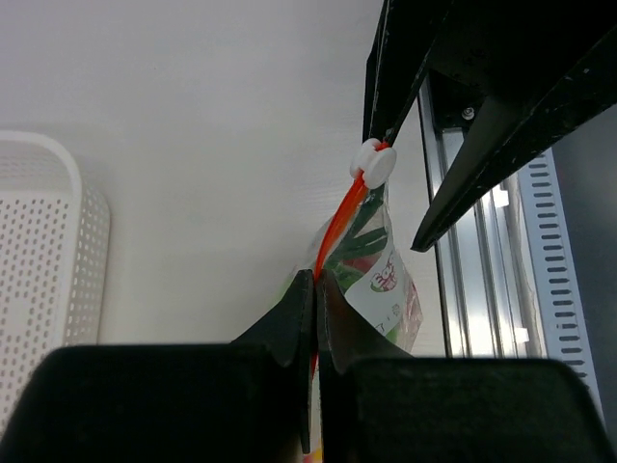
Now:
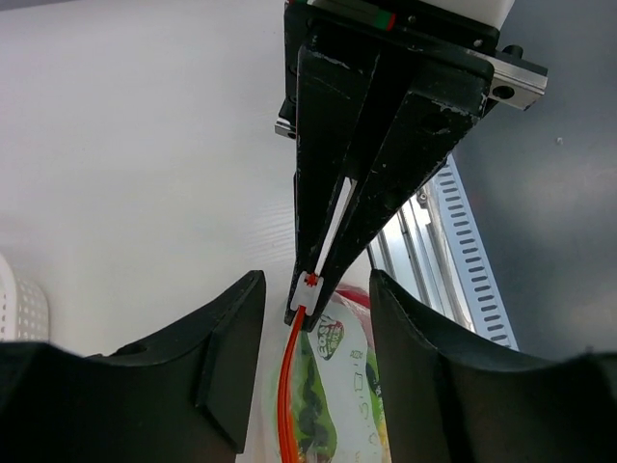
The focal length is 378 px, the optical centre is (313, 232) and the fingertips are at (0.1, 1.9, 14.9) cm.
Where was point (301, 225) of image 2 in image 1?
[379, 103]
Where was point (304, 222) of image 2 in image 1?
[382, 100]
